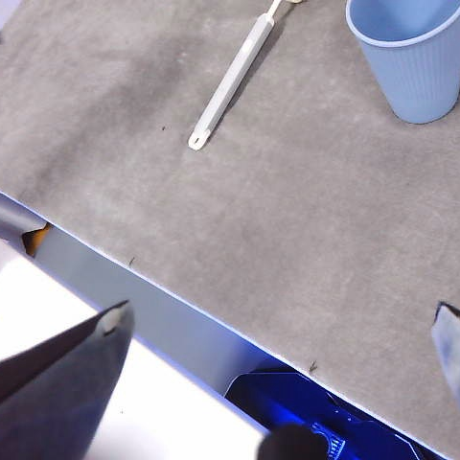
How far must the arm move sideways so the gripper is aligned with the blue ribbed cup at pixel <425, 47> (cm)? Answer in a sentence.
I need to move sideways to line up with the blue ribbed cup at pixel <425, 47>, and the move is 8.7 cm right.
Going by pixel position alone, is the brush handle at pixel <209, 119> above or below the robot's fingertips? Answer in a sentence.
The brush handle at pixel <209, 119> appears above the robot's fingertips in the shot.
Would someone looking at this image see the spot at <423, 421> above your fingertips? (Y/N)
N.
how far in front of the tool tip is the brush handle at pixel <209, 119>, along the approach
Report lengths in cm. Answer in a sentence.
The gripper's remaining advance to be level with the brush handle at pixel <209, 119> is 34.7 cm.
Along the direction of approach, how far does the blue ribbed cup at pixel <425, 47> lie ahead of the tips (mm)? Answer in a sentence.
The along-axis distance from the fingertips to the blue ribbed cup at pixel <425, 47> works out to 178 mm.
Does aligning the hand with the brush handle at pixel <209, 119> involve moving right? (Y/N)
N
